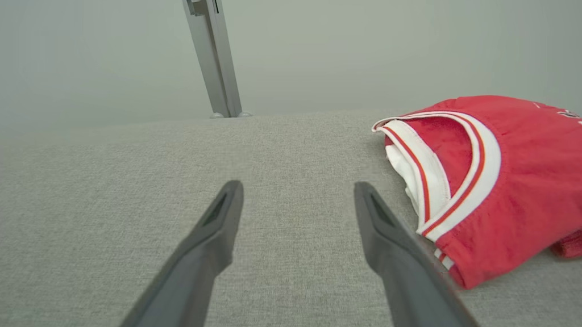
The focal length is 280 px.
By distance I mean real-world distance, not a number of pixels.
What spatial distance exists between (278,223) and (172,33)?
561 mm

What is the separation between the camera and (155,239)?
0.718 feet

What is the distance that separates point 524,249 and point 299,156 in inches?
7.78

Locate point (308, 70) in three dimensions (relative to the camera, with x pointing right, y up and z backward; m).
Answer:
(0.040, 0.214, -0.651)

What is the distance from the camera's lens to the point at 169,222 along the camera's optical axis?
23.3 centimetres

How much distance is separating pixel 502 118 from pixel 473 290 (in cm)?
13.8

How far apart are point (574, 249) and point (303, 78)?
0.567 m

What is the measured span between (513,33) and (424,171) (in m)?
0.619

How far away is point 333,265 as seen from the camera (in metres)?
0.194

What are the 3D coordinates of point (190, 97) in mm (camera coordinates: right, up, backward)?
(-249, 162, -692)

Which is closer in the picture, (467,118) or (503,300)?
(503,300)

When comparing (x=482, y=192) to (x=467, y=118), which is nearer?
(x=482, y=192)

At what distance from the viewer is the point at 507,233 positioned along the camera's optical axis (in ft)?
0.555

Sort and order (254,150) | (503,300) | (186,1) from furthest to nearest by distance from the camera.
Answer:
(186,1) → (254,150) → (503,300)

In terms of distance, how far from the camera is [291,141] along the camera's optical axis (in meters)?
0.331

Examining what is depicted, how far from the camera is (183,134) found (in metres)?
0.373

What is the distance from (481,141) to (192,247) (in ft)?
0.730

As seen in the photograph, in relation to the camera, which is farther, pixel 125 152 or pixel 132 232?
pixel 125 152

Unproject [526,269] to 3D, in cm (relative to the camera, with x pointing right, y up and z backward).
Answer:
(15.8, -7.1, -18.5)

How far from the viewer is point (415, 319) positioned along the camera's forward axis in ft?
0.202

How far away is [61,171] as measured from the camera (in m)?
0.311

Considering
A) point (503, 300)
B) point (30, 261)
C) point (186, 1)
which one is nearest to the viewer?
point (503, 300)

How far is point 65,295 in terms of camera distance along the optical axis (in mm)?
187
